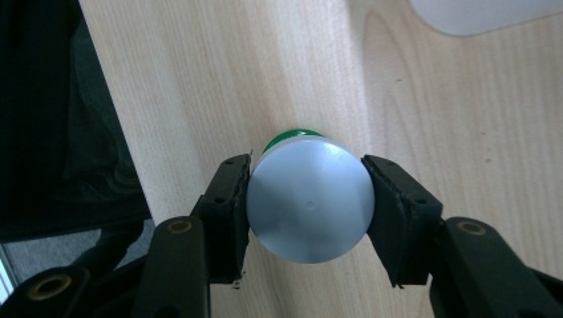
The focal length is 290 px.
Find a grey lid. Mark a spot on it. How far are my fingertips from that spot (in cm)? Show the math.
Where the fingertips would meet: pixel (303, 175), depth ≈ 11.2 cm
Grey lid: pixel (308, 204), depth ≈ 7.9 cm
Ahead = object depth - fingertip depth = 7.9 - 11.2 = -3.3 cm
Right of the fingertips ≈ -0.1 cm
Down from the fingertips ≈ 0.6 cm
Distance = √(ahead² + right² + down²) = √((-3.3)² + (-0.1)² + 0.6²) = 3.4 cm
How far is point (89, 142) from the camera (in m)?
0.239
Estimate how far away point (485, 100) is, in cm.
13.9
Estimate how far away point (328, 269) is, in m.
0.156
